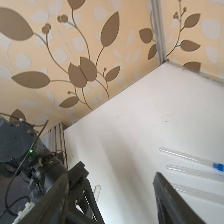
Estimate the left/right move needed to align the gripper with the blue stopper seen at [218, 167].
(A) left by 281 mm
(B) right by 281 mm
(B) right by 281 mm
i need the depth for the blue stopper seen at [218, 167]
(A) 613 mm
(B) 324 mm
(B) 324 mm
